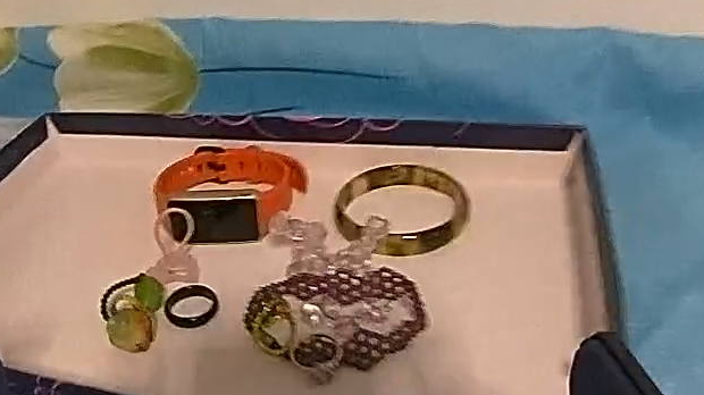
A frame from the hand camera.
Do you think the orange-strapped smartwatch is too wide for the gripper fingers if they open to 4 cm? (Y/N)
Y
Which lateral direction should the orange-strapped smartwatch be displaced in so that it is horizontally centred in the frame, the camera remaining stationary?
right
